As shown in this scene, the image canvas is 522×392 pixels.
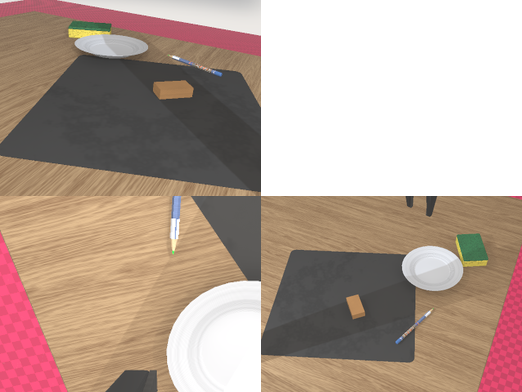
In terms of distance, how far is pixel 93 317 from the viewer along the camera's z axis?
1.503 feet

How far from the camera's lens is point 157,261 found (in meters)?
0.424

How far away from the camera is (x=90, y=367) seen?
0.478 metres

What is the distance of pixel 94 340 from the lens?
1.530 ft

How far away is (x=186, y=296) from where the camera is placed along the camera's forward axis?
429mm

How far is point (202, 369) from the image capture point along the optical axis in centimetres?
44.4

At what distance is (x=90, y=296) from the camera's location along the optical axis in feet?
1.479

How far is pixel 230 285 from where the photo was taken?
398 mm

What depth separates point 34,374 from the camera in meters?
1.503
